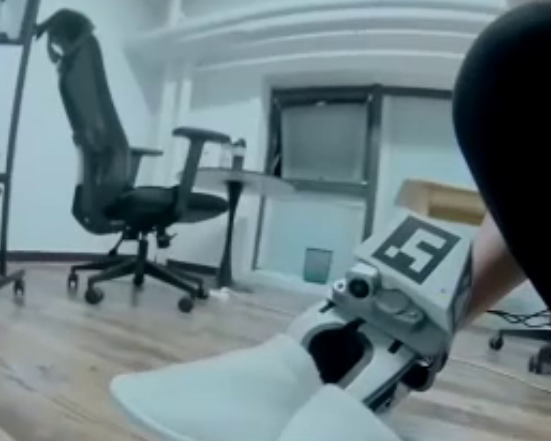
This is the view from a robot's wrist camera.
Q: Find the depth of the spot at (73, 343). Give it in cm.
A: 56.7 cm, roughly.
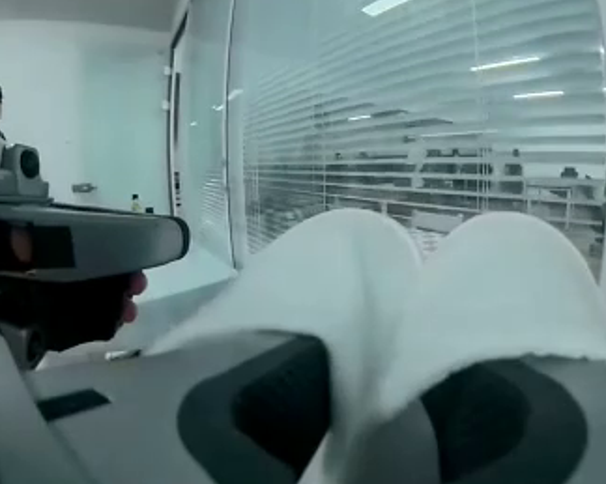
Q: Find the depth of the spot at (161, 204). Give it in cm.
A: 271.8 cm, roughly.
